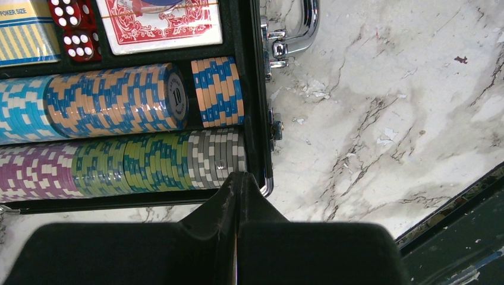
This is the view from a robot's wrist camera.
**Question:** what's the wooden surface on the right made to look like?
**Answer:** it's not wooden, it looks like white marble

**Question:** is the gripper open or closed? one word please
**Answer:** closed

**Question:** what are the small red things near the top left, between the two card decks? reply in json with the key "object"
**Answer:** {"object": "dice"}

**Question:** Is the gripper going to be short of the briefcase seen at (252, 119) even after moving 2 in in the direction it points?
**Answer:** Nope

